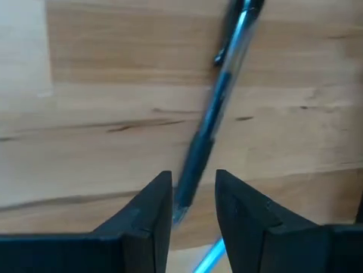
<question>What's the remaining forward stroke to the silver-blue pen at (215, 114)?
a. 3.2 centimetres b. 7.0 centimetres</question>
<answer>a.</answer>
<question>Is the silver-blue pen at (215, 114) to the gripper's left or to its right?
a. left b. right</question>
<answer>b.</answer>
